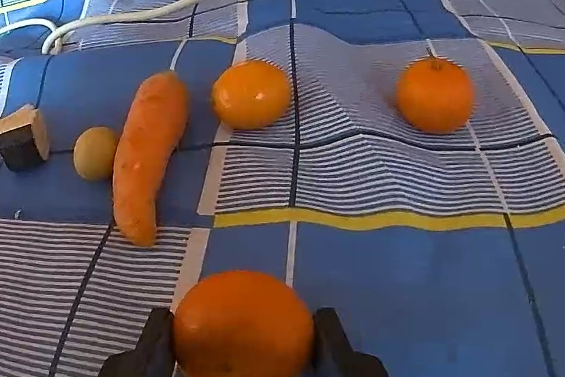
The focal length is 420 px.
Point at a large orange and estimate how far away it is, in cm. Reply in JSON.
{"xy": [245, 332], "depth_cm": 10.1}
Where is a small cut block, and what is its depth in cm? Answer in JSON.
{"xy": [21, 132], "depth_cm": 19.8}
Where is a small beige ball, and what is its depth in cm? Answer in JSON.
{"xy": [93, 151], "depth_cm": 18.9}
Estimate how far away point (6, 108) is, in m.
0.262
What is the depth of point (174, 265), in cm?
16.1
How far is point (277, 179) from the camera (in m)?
0.184
